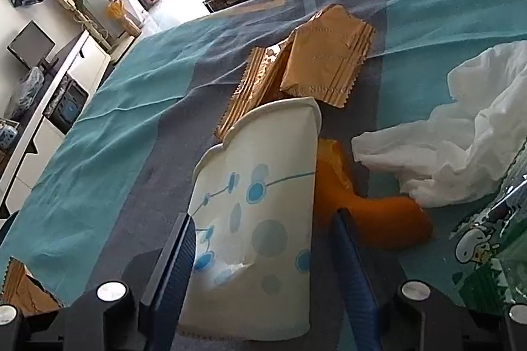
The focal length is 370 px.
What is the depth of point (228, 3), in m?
1.03
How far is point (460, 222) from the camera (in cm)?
11.8
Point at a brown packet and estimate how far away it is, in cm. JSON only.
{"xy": [328, 51], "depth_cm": 17.9}
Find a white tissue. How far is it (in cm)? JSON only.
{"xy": [450, 158], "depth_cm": 12.0}
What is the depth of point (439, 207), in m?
0.13
